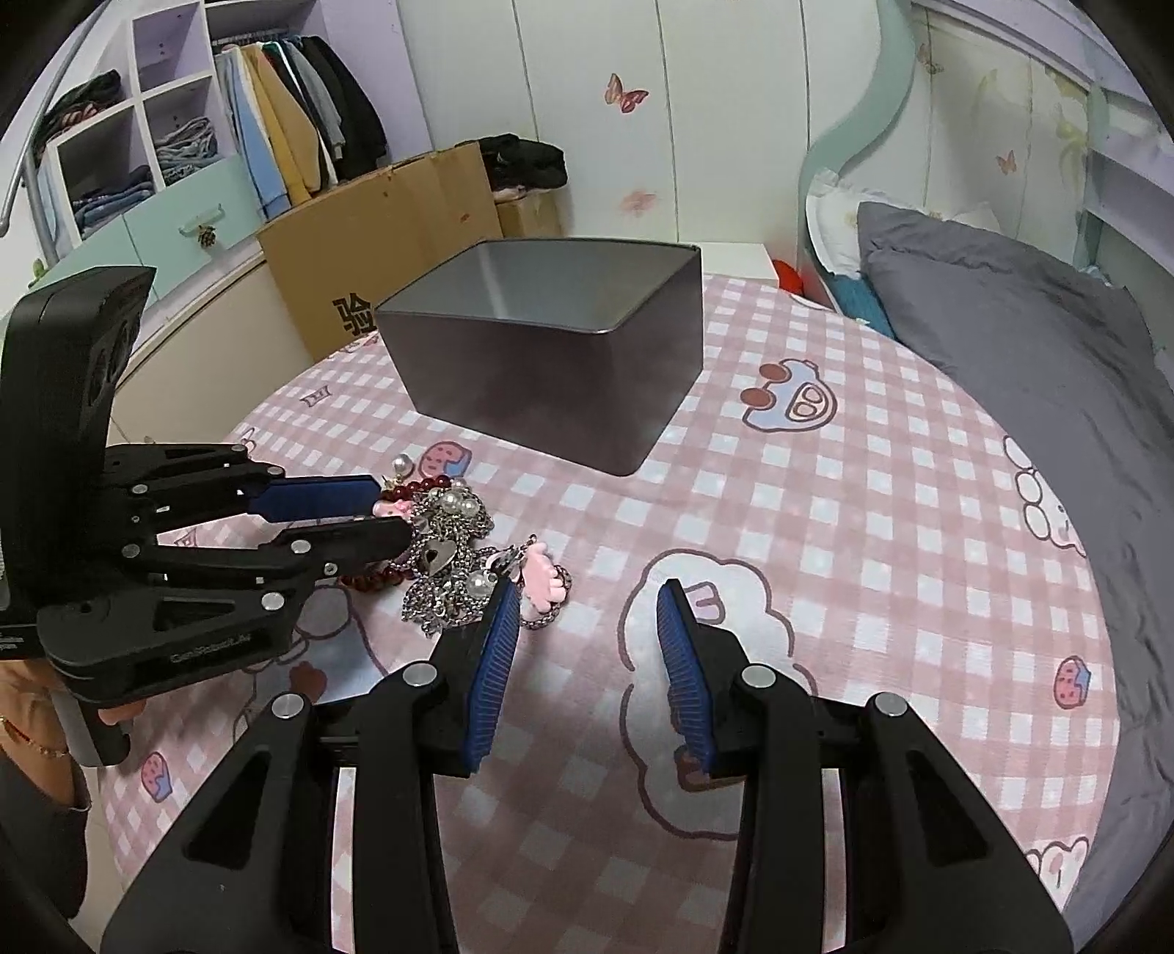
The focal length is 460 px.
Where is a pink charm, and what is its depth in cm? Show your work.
Location: (544, 591)
Edge pixels: (524, 559), (548, 611)
Apparent size = sqrt((548 - 524)^2 + (611 - 559)^2) = 57 px
True size: about 2.0 cm
Distance = focal length * true size / apparent size = 460 * 2.0 / 57 = 16.1 cm
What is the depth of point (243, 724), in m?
0.12
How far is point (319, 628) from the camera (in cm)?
15.6
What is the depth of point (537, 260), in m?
0.20
